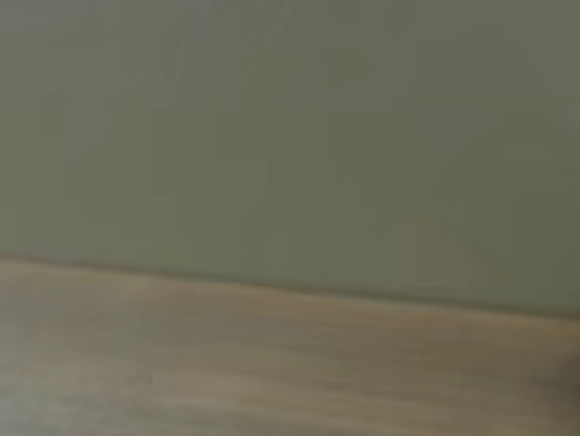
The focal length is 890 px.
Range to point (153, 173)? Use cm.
It's roughly 69.8 centimetres from the lens.

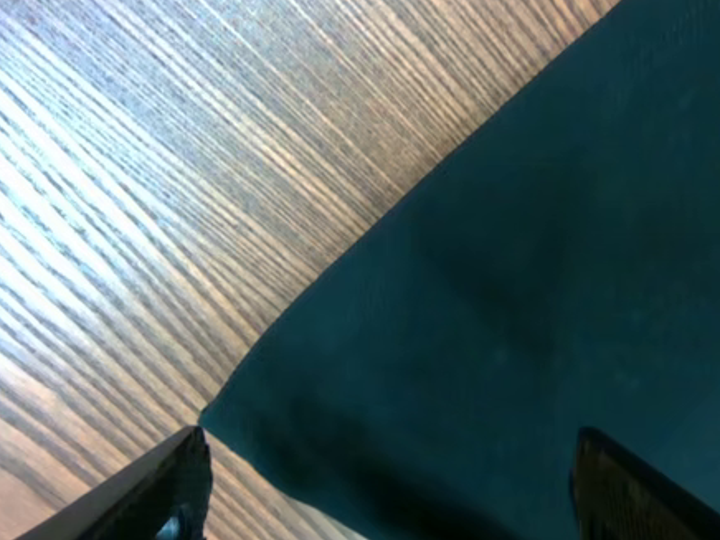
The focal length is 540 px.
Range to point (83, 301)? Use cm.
It's roughly 17.2 centimetres from the lens.

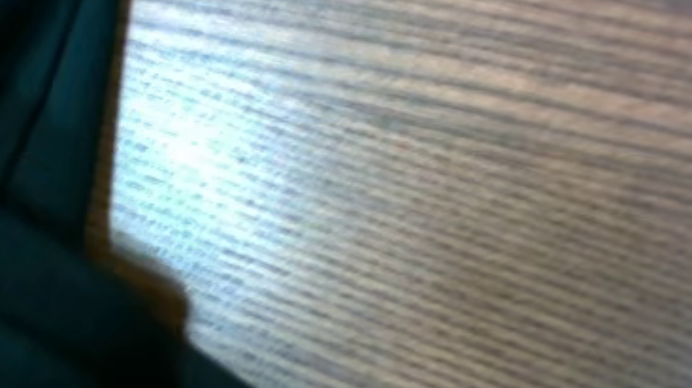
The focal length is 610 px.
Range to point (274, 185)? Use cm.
It's roughly 10.6 centimetres from the lens.

